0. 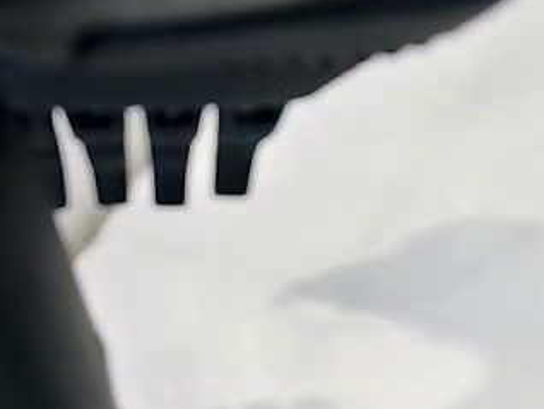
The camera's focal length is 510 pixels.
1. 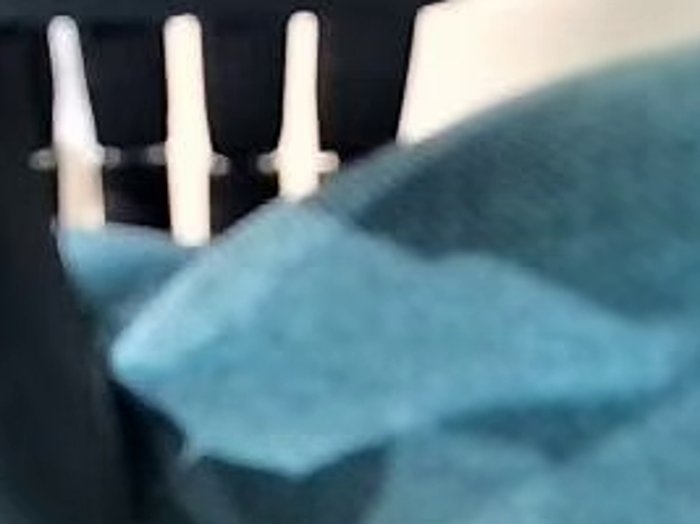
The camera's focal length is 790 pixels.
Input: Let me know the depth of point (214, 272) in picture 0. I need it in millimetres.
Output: 333 mm, roughly.
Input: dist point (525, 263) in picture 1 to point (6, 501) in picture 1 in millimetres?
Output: Around 65 mm, point to point.
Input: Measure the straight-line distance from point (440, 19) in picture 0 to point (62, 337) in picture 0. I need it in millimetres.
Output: Somewhere around 72 mm.
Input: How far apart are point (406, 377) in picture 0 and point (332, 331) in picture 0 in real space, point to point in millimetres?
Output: Somewhere around 41 mm.
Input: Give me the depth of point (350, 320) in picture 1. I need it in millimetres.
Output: Depth: 97 mm.
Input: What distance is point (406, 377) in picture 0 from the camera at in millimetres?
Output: 241 mm or so.
